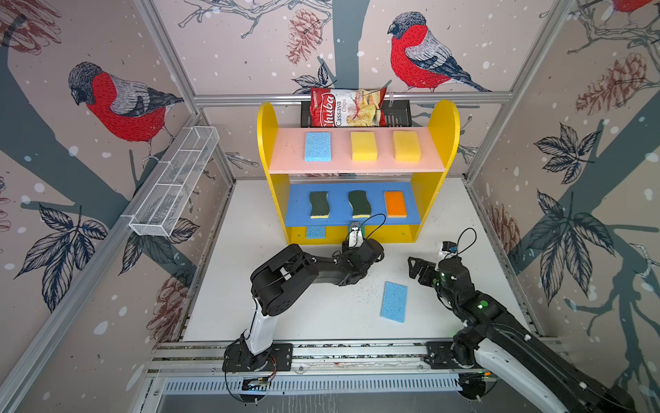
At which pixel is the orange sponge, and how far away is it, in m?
(395, 202), 0.933 m
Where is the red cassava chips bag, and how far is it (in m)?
(330, 107), 0.889 m
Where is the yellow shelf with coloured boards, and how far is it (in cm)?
(320, 181), 126.1 cm
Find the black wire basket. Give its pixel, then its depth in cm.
(397, 110), 95.6 cm
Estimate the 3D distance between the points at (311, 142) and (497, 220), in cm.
86.2
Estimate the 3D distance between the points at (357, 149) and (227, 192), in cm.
82.2
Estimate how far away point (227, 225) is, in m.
1.070
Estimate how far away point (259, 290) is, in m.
0.507
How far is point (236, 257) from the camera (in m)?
0.966
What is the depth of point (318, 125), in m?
0.909
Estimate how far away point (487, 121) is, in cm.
105.0
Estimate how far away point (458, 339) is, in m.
0.670
